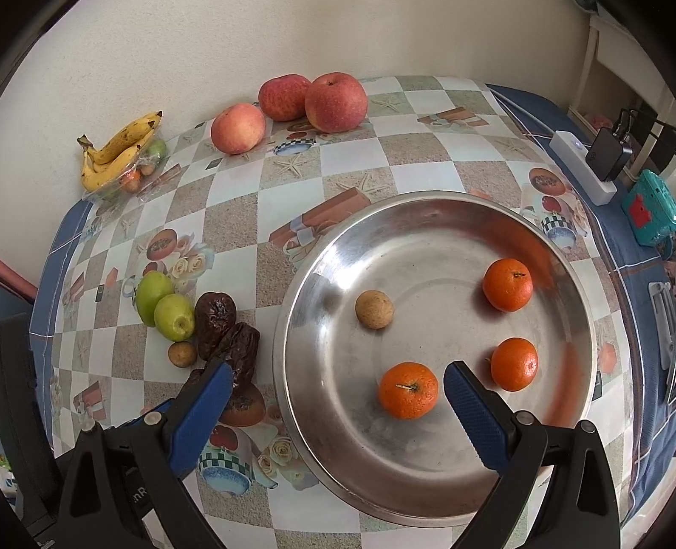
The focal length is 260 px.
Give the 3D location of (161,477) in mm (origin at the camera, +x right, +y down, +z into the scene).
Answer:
(-43, 48, 37)

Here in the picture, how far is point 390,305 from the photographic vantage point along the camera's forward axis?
0.557 ft

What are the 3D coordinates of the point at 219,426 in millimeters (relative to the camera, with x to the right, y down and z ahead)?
(-94, 119, 165)

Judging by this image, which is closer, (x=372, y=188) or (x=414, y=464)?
(x=414, y=464)

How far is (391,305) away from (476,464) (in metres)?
0.134

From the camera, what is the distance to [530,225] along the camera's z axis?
6.45 inches

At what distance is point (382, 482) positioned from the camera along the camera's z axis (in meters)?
0.123

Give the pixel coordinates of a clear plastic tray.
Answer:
[124,177]

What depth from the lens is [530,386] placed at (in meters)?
0.142

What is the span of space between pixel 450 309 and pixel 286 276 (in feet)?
0.436

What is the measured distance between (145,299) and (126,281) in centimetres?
10.3

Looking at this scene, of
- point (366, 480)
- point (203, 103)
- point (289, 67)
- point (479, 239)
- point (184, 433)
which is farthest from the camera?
point (203, 103)

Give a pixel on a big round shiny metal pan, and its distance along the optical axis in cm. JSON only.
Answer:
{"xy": [320, 268], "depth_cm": 17.9}

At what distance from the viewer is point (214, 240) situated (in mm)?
242

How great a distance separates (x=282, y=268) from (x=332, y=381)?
0.102 m

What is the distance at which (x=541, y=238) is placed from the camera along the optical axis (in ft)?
0.519

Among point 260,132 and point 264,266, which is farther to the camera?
point 260,132

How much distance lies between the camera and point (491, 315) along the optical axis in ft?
0.565

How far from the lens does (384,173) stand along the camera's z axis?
0.234 metres
